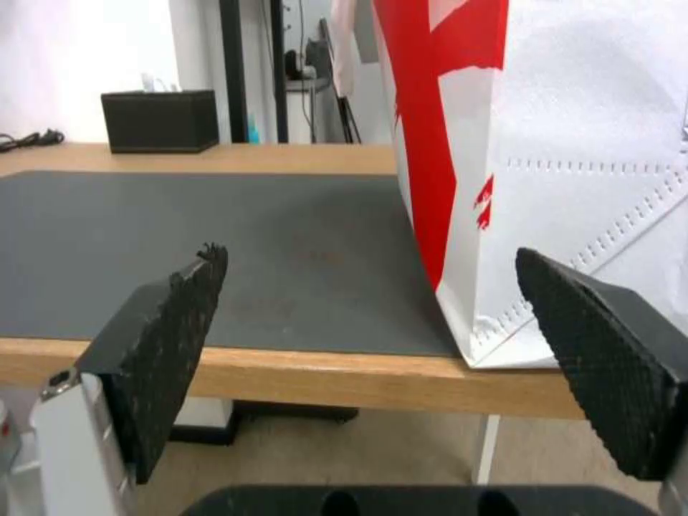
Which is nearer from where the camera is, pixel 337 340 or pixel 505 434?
pixel 337 340

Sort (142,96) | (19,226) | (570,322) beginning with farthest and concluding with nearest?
(142,96) > (19,226) > (570,322)

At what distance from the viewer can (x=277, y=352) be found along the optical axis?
268mm

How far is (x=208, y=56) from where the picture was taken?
39.89 inches

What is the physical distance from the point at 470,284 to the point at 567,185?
0.072 meters

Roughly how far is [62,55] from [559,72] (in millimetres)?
1087

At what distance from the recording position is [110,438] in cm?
7.2

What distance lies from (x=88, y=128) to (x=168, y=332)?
1052mm

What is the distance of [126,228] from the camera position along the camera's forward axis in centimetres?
42.9

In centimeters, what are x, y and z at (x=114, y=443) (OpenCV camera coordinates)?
(-4.9, 3.0, 7.4)

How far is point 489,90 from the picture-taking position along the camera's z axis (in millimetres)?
193

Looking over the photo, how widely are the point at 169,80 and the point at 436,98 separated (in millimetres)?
840

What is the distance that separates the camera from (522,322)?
23.5cm

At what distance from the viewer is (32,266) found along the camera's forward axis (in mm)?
349

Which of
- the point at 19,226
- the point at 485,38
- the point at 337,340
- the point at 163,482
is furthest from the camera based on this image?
the point at 163,482

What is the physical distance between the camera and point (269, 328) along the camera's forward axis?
283 millimetres

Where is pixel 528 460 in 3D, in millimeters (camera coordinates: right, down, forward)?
(567, 476, 1089)

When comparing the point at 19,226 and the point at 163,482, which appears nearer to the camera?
the point at 19,226

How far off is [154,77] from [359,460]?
1.005 metres

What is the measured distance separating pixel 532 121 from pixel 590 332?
0.459 ft

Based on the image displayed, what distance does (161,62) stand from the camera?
84.5cm

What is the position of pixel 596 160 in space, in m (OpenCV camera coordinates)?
(0.146, -0.042, 0.204)

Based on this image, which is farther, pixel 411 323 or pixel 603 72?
pixel 411 323
